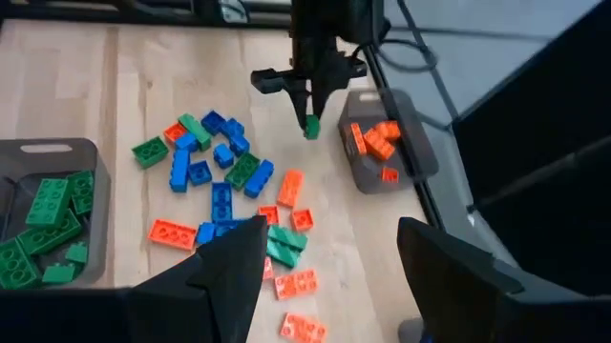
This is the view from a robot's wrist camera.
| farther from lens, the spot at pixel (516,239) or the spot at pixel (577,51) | The spot at pixel (516,239). |
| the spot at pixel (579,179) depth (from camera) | 47.2 inches. |
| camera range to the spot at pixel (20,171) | 17.4 inches. |
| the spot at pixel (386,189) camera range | 22.6 inches. |
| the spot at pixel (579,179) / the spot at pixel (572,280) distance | 18.8 inches. |
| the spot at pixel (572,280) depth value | 52.7 inches. |
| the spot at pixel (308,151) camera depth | 23.6 inches. |
